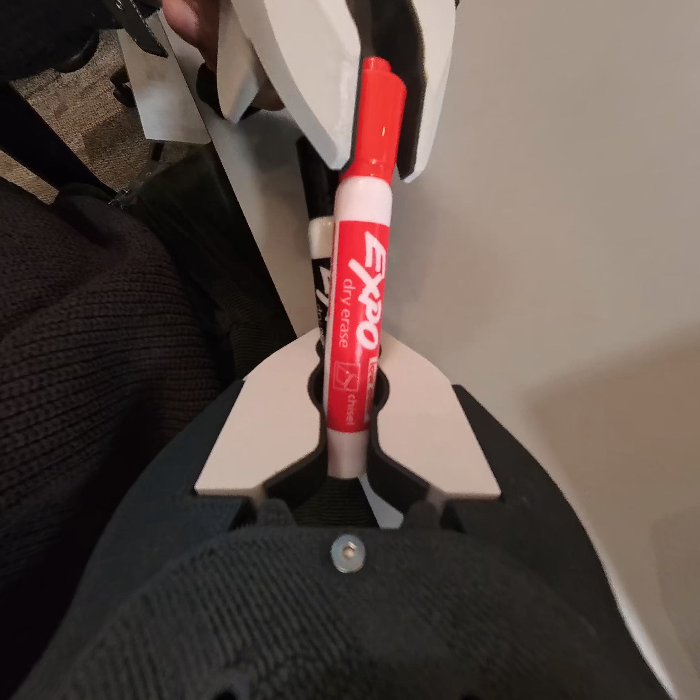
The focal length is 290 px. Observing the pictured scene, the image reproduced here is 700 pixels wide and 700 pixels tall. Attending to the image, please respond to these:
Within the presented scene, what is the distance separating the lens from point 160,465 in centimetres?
6.9

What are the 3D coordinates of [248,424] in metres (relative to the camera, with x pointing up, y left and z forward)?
(-0.020, 0.027, 0.080)

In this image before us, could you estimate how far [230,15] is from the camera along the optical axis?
3.31 inches

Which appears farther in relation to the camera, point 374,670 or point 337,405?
point 337,405

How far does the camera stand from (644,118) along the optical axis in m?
0.15

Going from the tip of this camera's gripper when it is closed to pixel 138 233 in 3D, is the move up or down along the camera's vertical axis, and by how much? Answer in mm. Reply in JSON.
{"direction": "up", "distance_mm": 72}

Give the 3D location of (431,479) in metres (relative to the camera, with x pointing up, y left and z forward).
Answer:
(-0.029, -0.018, 0.067)

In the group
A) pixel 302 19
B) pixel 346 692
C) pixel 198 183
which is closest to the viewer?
pixel 346 692

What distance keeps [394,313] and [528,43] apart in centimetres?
17.5

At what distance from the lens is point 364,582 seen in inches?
1.85

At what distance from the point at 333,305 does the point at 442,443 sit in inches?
1.97

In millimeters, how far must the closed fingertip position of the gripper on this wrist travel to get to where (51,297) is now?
152

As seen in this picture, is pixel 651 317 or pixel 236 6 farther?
pixel 651 317

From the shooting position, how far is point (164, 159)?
39.99 inches

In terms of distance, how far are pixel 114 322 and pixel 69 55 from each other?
0.646ft

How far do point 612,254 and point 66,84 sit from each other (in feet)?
6.31

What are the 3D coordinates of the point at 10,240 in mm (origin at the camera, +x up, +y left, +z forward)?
(59, 182, 157)

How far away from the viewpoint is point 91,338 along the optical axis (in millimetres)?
142

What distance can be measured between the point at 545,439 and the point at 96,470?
21.5 cm

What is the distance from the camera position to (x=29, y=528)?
11.5 centimetres

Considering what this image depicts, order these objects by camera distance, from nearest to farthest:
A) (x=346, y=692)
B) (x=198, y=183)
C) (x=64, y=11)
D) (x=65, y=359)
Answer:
(x=346, y=692)
(x=65, y=359)
(x=64, y=11)
(x=198, y=183)

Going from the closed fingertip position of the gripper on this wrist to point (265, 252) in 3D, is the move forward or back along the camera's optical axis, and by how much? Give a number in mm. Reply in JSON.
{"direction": "forward", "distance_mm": 35}

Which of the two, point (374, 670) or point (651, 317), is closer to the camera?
point (374, 670)

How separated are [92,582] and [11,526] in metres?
0.11

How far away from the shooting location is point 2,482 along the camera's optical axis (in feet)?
0.36

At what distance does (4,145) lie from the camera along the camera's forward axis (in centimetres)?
27.1

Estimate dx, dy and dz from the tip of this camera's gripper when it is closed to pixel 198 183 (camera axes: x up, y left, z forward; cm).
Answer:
(14.3, 13.6, 11.8)
